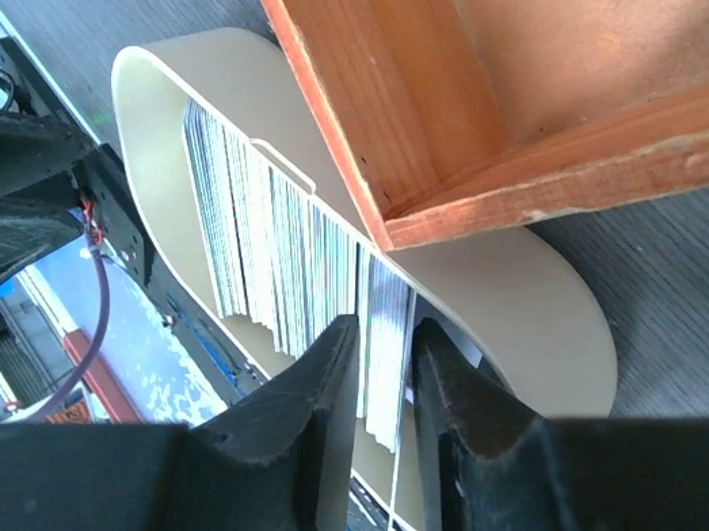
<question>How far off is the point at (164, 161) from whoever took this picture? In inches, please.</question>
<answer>9.3 in</answer>
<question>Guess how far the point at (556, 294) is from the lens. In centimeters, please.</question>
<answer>13.2 cm</answer>
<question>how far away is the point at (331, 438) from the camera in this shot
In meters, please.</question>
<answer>0.091 m</answer>
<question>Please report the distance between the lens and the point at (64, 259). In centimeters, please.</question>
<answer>64.1 cm</answer>
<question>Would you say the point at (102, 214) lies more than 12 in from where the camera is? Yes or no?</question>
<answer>yes</answer>
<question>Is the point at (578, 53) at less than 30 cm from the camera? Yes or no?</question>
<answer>yes</answer>
